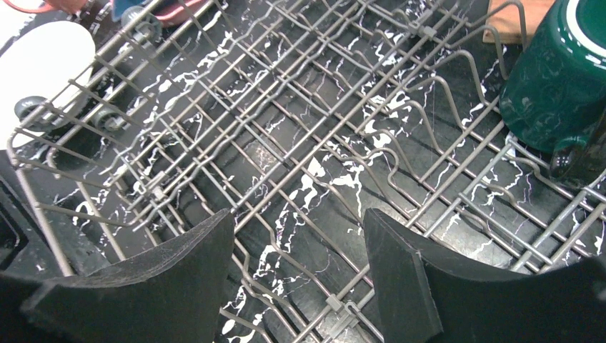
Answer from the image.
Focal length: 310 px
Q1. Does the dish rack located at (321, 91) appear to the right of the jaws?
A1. yes

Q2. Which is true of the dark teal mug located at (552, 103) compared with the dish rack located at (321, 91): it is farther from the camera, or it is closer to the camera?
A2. closer

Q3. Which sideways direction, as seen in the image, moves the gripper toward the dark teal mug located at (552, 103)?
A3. right

